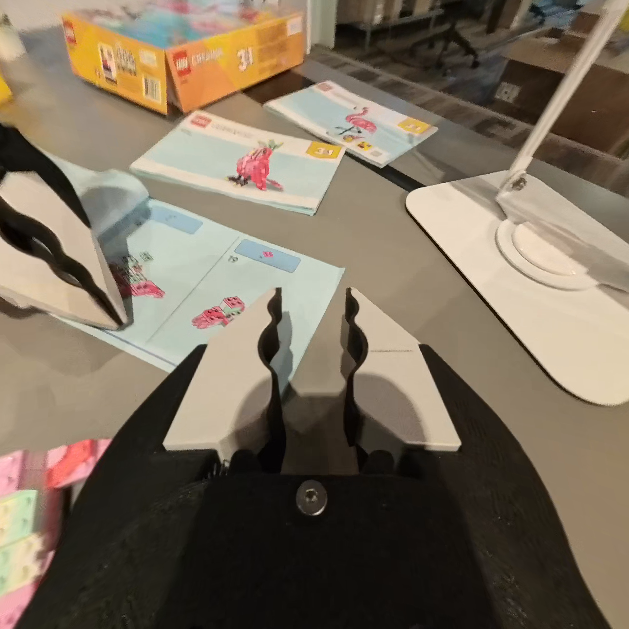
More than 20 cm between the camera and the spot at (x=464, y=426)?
no

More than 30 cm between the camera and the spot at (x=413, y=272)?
no

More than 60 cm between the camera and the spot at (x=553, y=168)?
no

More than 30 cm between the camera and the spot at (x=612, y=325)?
no

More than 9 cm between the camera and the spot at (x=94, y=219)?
yes

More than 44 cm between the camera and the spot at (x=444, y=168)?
no

